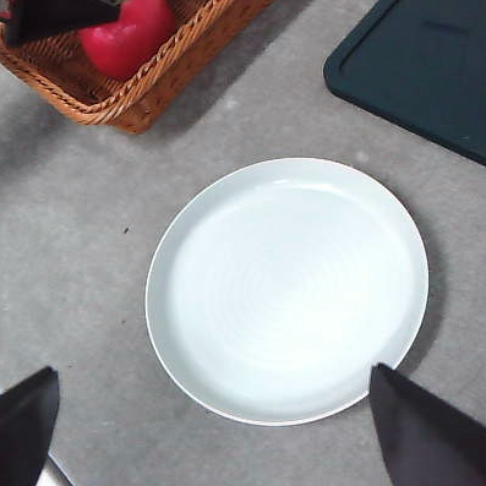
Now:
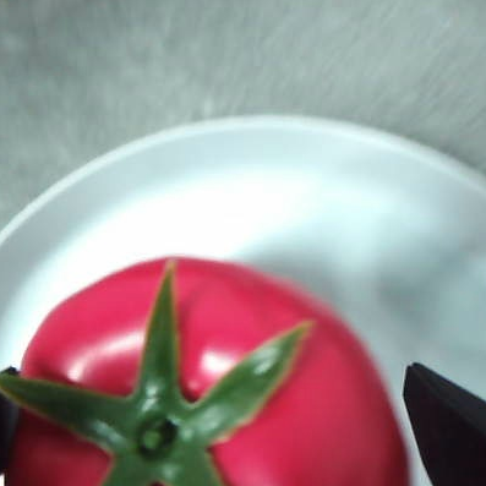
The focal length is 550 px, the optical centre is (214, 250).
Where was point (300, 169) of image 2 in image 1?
[280, 178]
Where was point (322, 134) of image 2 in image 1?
[284, 162]
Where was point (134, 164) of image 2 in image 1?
[217, 189]
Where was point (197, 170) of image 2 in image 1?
[241, 188]
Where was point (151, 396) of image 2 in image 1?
moved
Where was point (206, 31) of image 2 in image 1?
[238, 144]
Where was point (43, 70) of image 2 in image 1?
[177, 172]
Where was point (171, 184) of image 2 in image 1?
[232, 195]
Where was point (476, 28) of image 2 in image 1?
[341, 118]
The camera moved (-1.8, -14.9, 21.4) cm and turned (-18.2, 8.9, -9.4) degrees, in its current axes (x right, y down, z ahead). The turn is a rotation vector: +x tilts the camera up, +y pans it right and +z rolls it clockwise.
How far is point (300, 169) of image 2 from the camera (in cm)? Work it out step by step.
Same point in image 1: (280, 178)
Lens distortion: small
Corrected for the turn = (280, 178) rotated by (18.2, -8.9, 9.4) degrees = (223, -6)
Disparity in y = -6 - 169 = -175 px
Pixels from centre = -6 - 250 = -256 px
Depth = (focal length · move down - pixels from centre · move ahead) / disparity = (550 · (-14.9) - (-256) · 21.4) / (-175) = (-8195 - (-5478.4)) / (-175) = -2716.6 / (-175) = 15.5 cm
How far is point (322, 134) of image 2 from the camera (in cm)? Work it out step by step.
Same point in image 1: (284, 162)
Lens distortion: small
Corrected for the turn = (284, 162) rotated by (18.2, -8.9, 9.4) degrees = (231, -24)
Disparity in y = -24 - 134 = -158 px
Pixels from centre = -24 - 250 = -274 px
Depth = (focal length · move down - pixels from centre · move ahead) / disparity = (550 · (-14.9) - (-274) · 21.4) / (-158) = (-8195 - (-5863.6)) / (-158) = -2331.4 / (-158) = 14.8 cm
